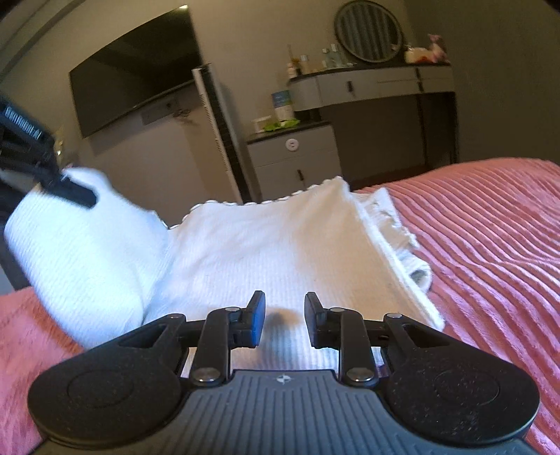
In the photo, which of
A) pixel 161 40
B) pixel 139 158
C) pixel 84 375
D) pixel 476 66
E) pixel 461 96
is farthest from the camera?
pixel 139 158

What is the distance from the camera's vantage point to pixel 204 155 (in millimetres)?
1584

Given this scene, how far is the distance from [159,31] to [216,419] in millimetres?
1818

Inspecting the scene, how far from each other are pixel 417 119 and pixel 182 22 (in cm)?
162.8

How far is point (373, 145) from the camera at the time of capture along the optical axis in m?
1.56

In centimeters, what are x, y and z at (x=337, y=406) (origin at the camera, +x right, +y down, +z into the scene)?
(1.2, 3.7, 4.7)

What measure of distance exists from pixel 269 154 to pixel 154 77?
37.15 inches

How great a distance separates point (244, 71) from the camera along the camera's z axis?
4.182ft

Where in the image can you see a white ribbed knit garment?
(280,252)

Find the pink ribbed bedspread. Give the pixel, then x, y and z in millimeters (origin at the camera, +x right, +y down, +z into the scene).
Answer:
(490,227), at (215, -9, 210)

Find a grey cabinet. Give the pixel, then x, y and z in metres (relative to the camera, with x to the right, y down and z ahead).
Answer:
(294, 157), at (0.047, -0.363, 1.168)

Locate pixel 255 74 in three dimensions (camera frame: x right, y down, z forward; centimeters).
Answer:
(-16.3, -92.7, 128.4)

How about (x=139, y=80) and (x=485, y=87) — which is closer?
(x=485, y=87)

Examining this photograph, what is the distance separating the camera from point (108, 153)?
1.49 meters

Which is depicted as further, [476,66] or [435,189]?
[476,66]

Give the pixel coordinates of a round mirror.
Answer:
(367,32)

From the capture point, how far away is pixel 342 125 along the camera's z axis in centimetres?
148.8

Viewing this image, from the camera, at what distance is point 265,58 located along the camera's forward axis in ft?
4.07

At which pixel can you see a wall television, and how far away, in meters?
(133, 70), 1.189 meters

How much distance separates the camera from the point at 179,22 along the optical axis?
1079 mm

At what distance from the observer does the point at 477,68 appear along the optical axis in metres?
0.76

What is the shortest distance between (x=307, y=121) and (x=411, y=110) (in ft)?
2.59

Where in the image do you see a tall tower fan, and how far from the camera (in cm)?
[217, 130], 126.1 cm
